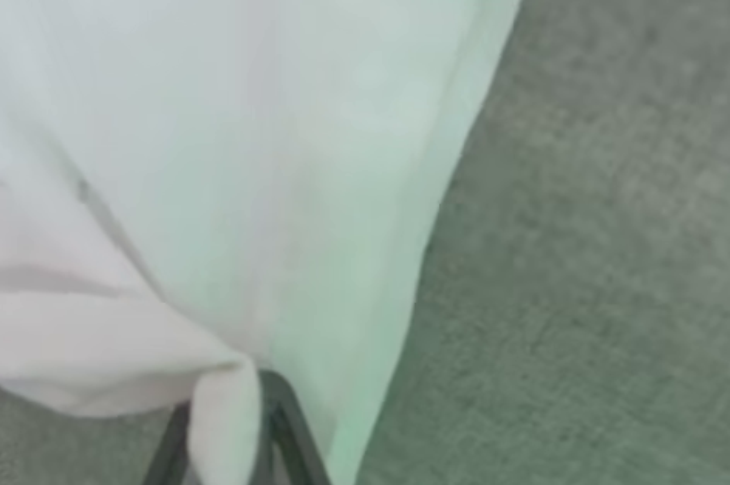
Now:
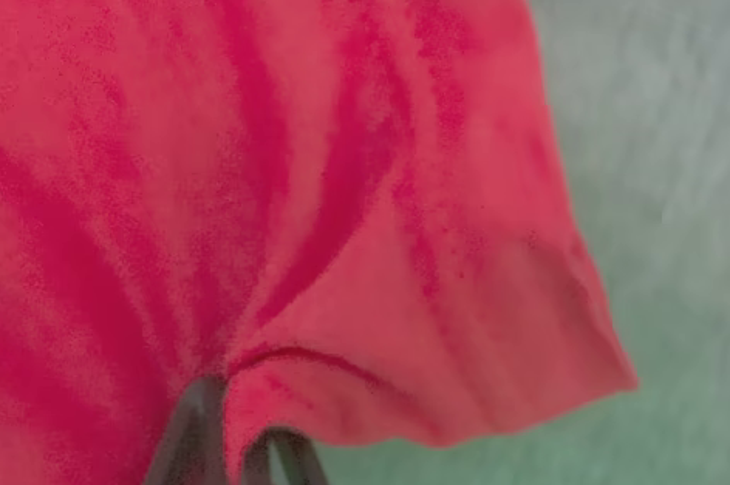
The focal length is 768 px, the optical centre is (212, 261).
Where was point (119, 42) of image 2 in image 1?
out of view
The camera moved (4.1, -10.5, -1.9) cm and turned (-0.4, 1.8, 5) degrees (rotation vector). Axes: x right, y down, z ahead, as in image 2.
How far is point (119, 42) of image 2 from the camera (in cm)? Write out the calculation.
Match in image 1: out of view, so can't triangulate
Depth by eye ≈ 10.1 cm
